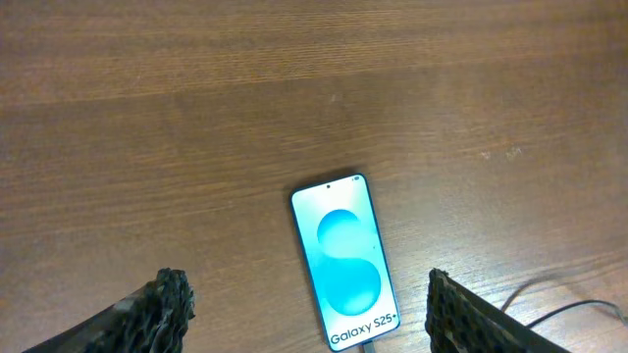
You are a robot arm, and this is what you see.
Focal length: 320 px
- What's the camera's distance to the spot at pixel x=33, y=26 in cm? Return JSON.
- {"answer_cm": 24.4}
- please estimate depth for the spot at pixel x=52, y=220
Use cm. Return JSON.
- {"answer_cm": 24.6}
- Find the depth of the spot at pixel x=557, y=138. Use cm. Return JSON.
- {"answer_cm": 37.4}
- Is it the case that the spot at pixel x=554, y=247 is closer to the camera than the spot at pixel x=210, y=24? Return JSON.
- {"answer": false}
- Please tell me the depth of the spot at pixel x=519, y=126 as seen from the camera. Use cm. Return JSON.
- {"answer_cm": 36.0}
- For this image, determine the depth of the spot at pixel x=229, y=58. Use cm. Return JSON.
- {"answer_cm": 28.0}
